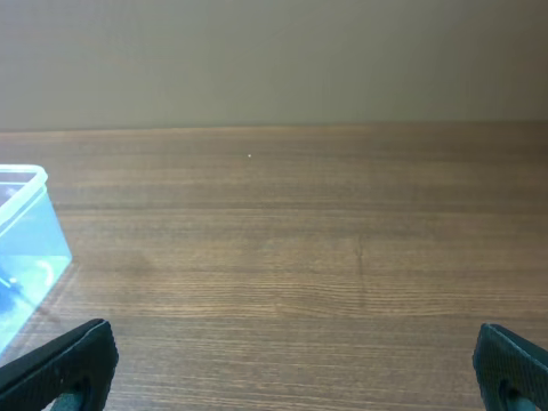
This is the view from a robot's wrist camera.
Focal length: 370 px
Q1. With 29cm more along my pointing direction, would I still be short of the container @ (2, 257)?
A1. No.

Q2. How much lateral travel brings the tool tip in line with the container?
A2. Left 21.3cm.

